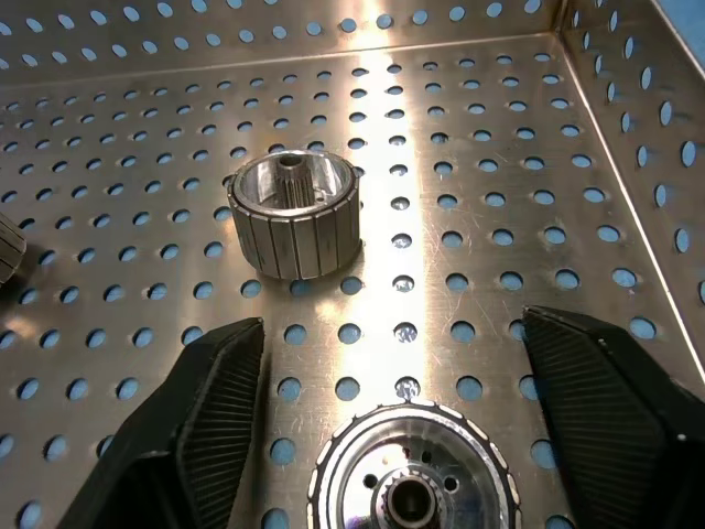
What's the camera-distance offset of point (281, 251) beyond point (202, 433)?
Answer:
~1.9 in
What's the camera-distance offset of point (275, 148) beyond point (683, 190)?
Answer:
~2.3 in
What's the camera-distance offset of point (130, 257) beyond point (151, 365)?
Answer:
~0.9 in
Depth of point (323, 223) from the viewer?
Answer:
~4.3 in
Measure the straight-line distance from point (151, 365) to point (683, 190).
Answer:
~5.8 in
